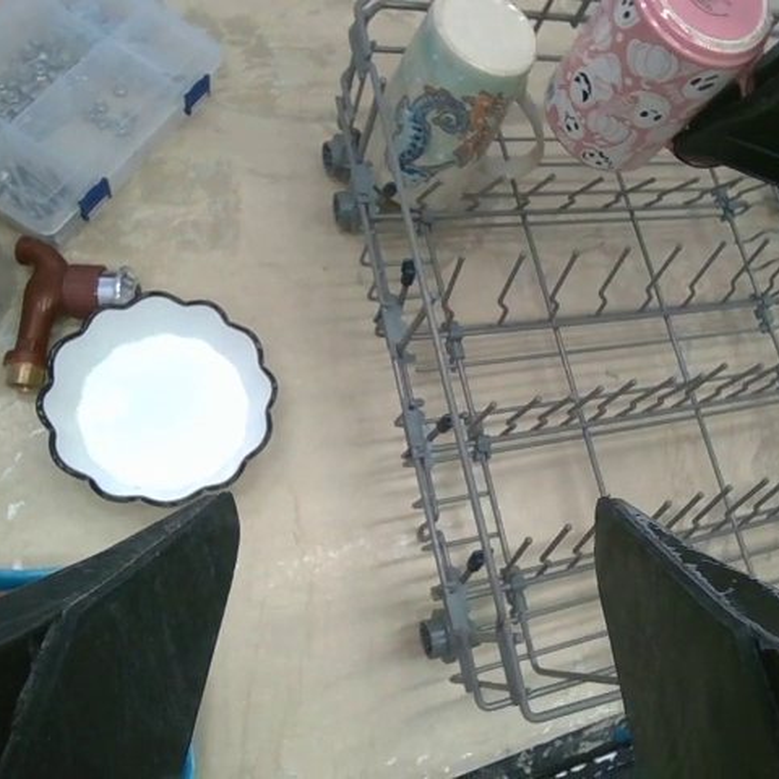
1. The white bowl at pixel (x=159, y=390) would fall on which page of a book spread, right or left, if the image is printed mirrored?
Right.
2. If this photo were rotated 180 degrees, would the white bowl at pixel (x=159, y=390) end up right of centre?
Yes.
